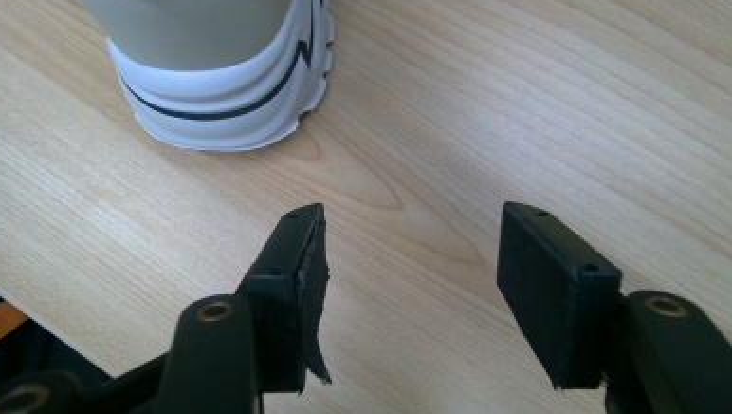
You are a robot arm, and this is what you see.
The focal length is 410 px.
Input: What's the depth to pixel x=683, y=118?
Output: about 169 mm
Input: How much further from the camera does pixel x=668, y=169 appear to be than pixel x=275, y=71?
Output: about 25 mm
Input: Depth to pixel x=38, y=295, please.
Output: about 168 mm
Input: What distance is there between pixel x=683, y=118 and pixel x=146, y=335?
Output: about 238 mm
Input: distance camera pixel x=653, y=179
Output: about 167 mm
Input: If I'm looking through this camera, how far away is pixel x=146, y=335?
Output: about 165 mm
